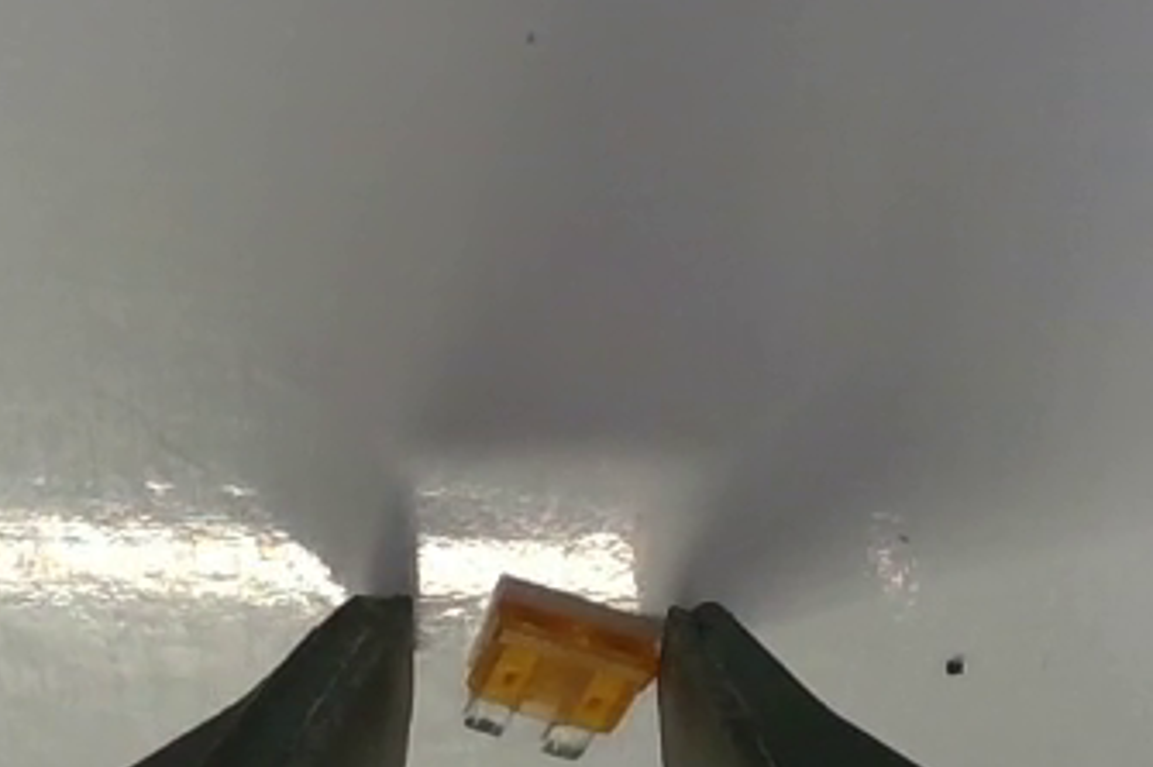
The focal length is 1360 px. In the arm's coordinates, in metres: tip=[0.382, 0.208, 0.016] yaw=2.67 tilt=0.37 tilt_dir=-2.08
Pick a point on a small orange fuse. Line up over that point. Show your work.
Small orange fuse: pixel (562, 662)
Spot straight below the gripper: (509, 630)
Gap right in the picture ≈ 0.006 m
Gap up in the picture ≈ -0.005 m
Picture right, in the arm's axes = (cos(yaw), sin(yaw)) = (cos(2.67), sin(2.67)) = (-0.891, 0.454)
Picture up, in the arm's axes = (-sin(yaw), cos(yaw)) = (-0.454, -0.891)
Move = gap right × picture right + gap up × picture up = 0.006 × (-0.891, 0.454) + (-0.005) × (-0.454, -0.891) = (-0.003, 0.007) m
New position = tip + move = (0.382, 0.208) + (-0.003, 0.007) = (0.379, 0.215) m
Length of the move = √((-0.003)² + 0.007²) = 0.008 m
Lined up to begin with (within 0.02 m)? 0.008 < 0.02, so yes
